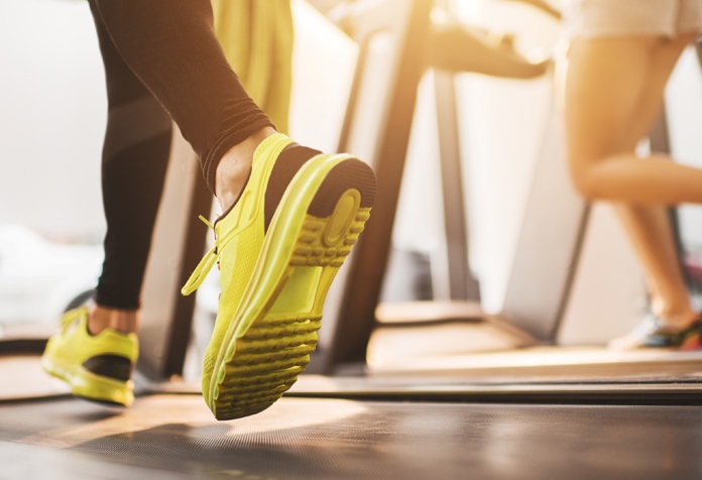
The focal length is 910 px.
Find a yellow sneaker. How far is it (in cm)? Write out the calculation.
Pixel: (277, 275)
Opposite edges: (223, 418), (324, 154)
Size in pixels = √((324 - 223)² + (418 - 154)²) = 283 px
Actual size ≈ 25.0 cm
Depth = focal length · actual size / size in pixels = 910 · 25.0 / 283 = 80.4 cm
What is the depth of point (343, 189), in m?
0.778
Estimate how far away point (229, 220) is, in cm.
84.1
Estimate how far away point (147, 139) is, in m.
1.018
